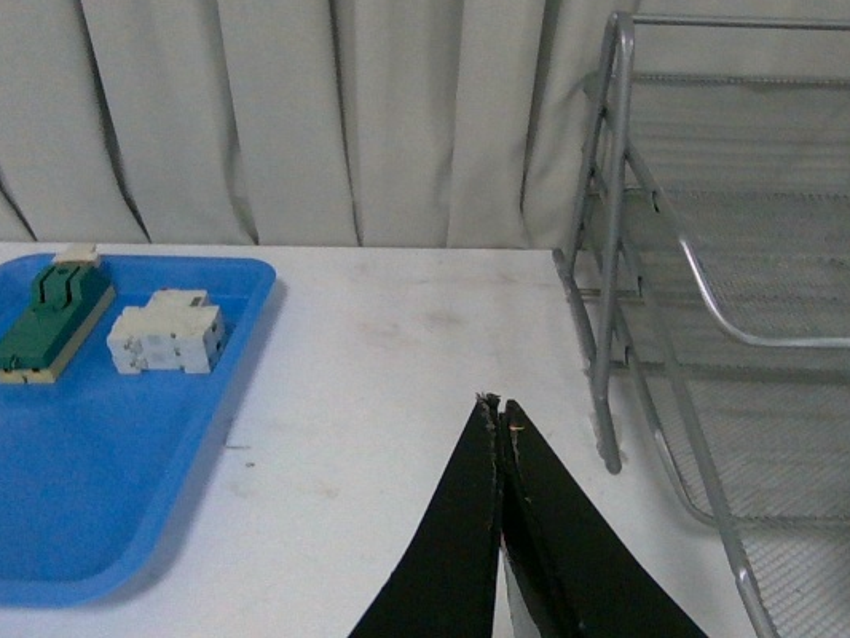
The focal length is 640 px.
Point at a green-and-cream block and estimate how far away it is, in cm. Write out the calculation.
Location: (53, 321)
Edges: (9, 381), (97, 257)
Span in pixels = sqrt((97 - 9)^2 + (381 - 257)^2) = 152 px
Actual span ≈ 12.8 cm
Distance = focal length * actual span / span in pixels = 640 * 12.8 / 152 = 53.9 cm
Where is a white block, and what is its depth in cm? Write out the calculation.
Location: (165, 332)
Edges: (110, 331), (224, 331)
Span in pixels = 224 - 110 = 114 px
Actual span ≈ 8.7 cm
Distance = focal length * actual span / span in pixels = 640 * 8.7 / 114 = 48.8 cm
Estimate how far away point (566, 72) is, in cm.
56.6
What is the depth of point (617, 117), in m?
0.419
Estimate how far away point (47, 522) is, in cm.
39.8
